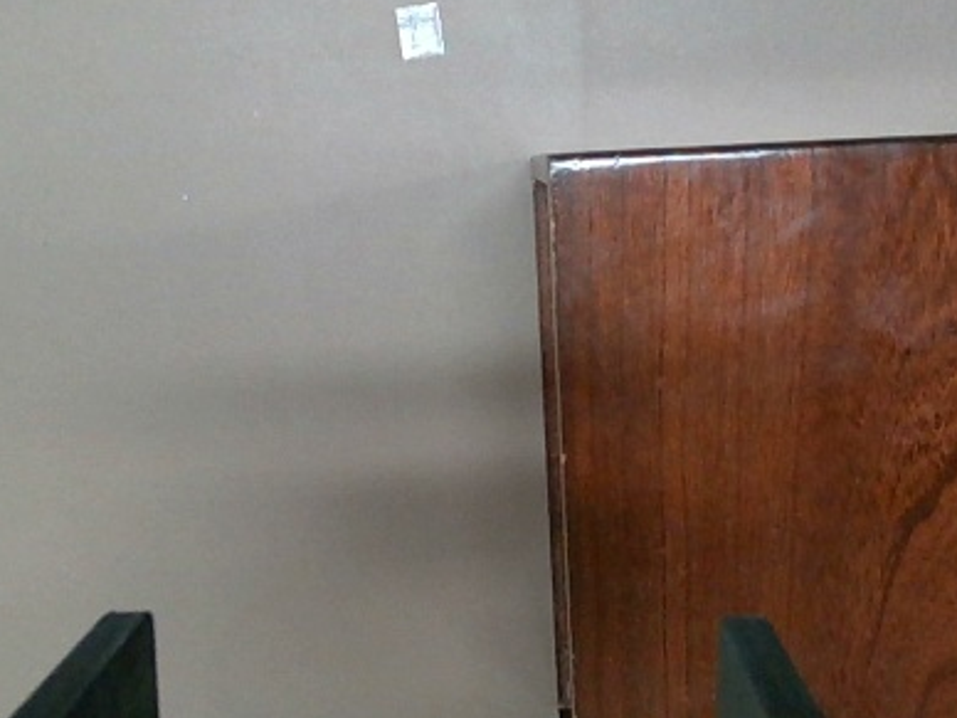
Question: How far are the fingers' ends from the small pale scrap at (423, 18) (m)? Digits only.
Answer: 0.434

